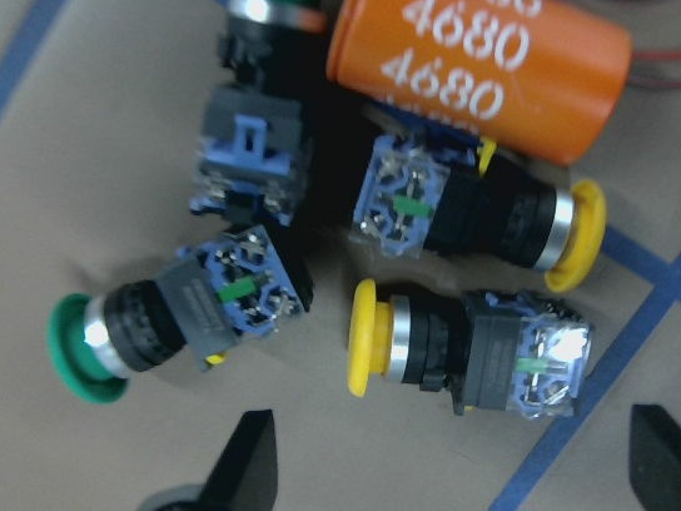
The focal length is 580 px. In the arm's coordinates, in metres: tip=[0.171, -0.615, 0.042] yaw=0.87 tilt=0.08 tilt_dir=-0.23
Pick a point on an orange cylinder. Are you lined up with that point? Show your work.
Orange cylinder: pixel (440, 38)
Going straight down, the gripper lands at: (437, 373)
Gap right in the image ≈ -0.002 m
Gap up in the image ≈ 0.103 m
Image right, in the arm's axes = (cos(yaw), sin(yaw)) = (cos(0.87), sin(0.87)) = (0.645, 0.764)
Image up, in the arm's axes = (-sin(yaw), cos(yaw)) = (-0.764, 0.645)
Move = gap right × image right + gap up × image up = -0.002 × (0.645, 0.764) + 0.103 × (-0.764, 0.645) = (-0.080, 0.065) m
Goal = tip + move = (0.171, -0.615) + (-0.080, 0.065) = (0.091, -0.550) m
Length of the move = √((-0.080)² + 0.065²) = 0.103 m
Lined up (within 0.02 m)? 0.103 ≥ 0.02, so no
